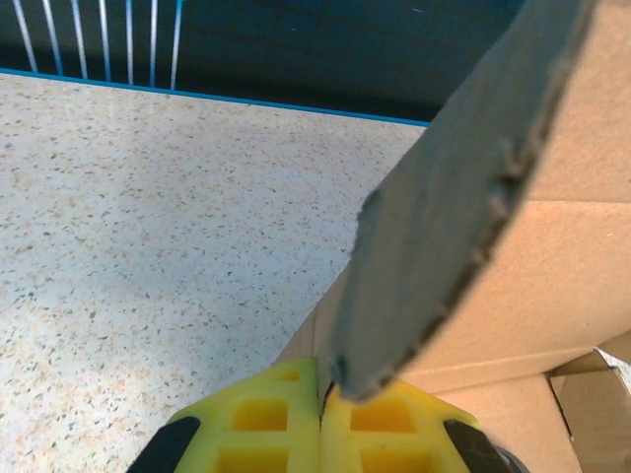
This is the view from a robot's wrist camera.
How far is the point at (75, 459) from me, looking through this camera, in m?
Somewhere near 0.202 meters.
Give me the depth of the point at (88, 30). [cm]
That's 30.5 centimeters.
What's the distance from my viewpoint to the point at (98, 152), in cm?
29.6 centimeters, roughly.
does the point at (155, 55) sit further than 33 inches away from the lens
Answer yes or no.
no
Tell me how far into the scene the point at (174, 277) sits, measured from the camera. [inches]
Its depth is about 10.6 inches.
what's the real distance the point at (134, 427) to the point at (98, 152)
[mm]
~202 millimeters
